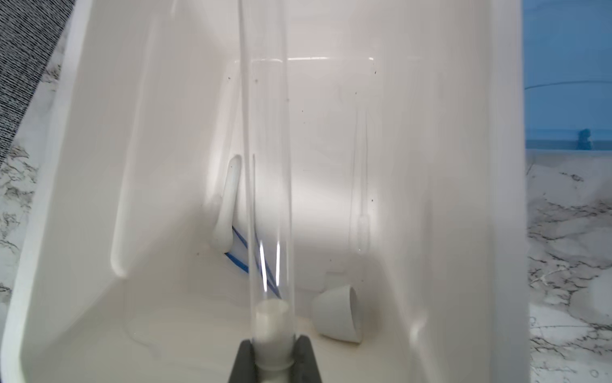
Prompt: At what distance from the camera does the point at (507, 9) appear? Use cm.
Response: approximately 13.2 cm

Prompt: How distant is the point at (98, 53) from the point at (585, 18)? Use cm.
Response: approximately 42.7 cm

Prompt: At what distance from the camera does the point at (98, 53) appear? Use cm.
Response: approximately 16.1 cm

